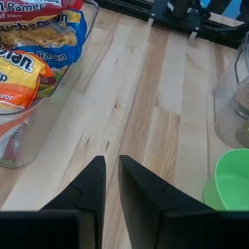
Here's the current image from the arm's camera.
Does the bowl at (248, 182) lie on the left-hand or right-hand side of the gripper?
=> Right.
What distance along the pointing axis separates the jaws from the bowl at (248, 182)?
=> 15.8 centimetres.
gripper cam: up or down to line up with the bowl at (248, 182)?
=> Down.
